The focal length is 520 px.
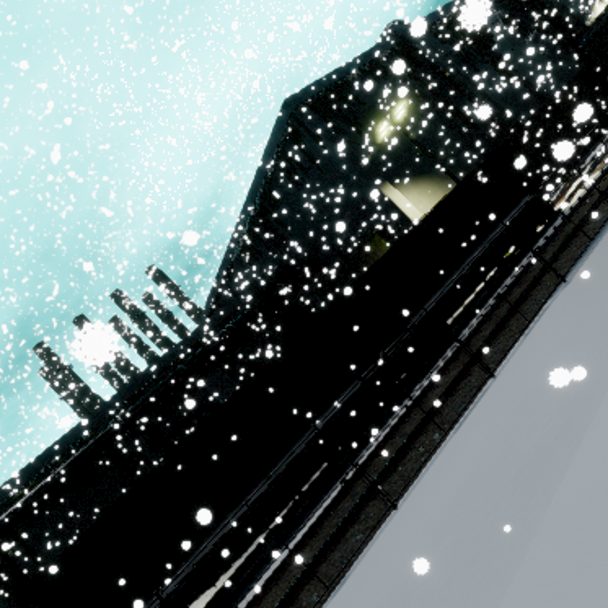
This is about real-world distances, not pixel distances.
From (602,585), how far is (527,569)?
0.96 m

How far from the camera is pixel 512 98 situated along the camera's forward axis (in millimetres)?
44653

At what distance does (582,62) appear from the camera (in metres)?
51.2

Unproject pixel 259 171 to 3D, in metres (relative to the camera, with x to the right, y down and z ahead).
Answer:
(-3.27, -8.84, 38.17)

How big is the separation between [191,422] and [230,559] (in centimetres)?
1872

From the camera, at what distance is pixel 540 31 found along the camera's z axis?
5119 centimetres

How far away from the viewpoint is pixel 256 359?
27.2 meters

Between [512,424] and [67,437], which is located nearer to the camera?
[512,424]

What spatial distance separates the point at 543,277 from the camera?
53.7 feet

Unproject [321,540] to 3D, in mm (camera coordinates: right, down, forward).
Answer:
(404, 5368, 11193)

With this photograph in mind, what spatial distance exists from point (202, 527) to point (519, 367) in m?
8.75

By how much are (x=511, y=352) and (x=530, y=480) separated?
5850 mm

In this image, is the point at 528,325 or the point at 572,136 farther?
the point at 572,136

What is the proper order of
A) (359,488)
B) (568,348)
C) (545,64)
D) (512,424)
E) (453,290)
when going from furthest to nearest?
1. (545,64)
2. (453,290)
3. (359,488)
4. (568,348)
5. (512,424)

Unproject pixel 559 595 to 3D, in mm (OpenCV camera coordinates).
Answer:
(2128, 2446, 4237)

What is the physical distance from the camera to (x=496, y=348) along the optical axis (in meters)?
13.7

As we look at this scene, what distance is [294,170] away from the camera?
124ft

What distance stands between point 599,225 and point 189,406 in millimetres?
14637

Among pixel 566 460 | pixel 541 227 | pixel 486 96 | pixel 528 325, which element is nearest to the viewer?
pixel 566 460

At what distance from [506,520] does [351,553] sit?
135 inches

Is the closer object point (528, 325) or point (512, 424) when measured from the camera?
point (512, 424)

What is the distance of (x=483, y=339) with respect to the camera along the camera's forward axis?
623 inches

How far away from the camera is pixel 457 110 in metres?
40.2
